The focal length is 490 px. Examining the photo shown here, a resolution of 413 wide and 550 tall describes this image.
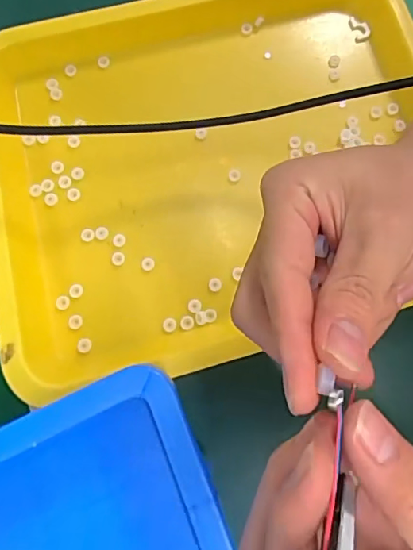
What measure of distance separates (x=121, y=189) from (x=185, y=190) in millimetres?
46

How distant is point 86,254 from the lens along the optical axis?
0.354m

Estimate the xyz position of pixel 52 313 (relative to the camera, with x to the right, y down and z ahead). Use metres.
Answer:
(-0.103, 0.021, 0.352)

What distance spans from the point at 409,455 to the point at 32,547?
273mm

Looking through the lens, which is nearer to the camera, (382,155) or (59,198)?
(382,155)

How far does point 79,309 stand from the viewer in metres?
0.352

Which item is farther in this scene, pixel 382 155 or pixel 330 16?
pixel 330 16

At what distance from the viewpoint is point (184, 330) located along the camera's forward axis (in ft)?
1.142

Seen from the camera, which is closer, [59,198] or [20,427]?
[20,427]

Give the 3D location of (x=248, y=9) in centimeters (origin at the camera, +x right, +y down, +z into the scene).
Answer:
(3.2, -20.7, 34.6)

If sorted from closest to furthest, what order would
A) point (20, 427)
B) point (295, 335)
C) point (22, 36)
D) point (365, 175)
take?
point (295, 335) → point (365, 175) → point (20, 427) → point (22, 36)

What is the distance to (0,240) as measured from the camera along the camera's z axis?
33.5 cm

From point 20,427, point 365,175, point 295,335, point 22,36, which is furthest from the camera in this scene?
point 22,36

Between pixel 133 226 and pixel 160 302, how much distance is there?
5.6 centimetres

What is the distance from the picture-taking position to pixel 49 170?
0.357 metres

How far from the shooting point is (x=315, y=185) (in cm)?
18.3

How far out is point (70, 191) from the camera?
0.355 meters

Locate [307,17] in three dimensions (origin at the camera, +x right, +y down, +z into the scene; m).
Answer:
(0.081, -0.207, 0.357)

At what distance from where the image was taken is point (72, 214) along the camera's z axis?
1.165ft

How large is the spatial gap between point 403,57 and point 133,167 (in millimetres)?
222

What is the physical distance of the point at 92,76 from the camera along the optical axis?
0.365 metres

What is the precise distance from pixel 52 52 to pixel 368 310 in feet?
1.002
